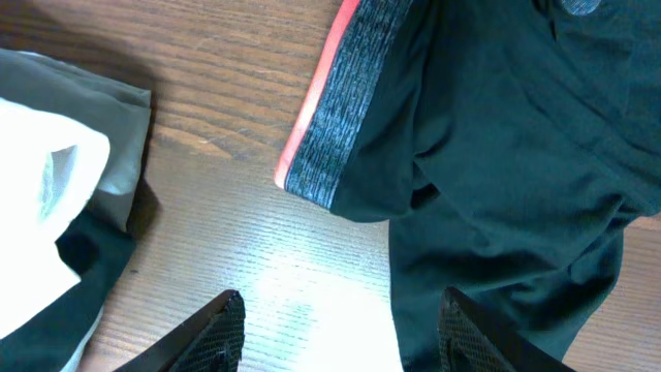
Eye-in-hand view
(1) To put the white garment at (x=54, y=151) where the dark garment at (x=501, y=153) is, should it go right or left in the photo?
Solution: right
(2) Considering only up and down in the image, which one takes the gripper away from the white garment at (x=54, y=151)?
Solution: down
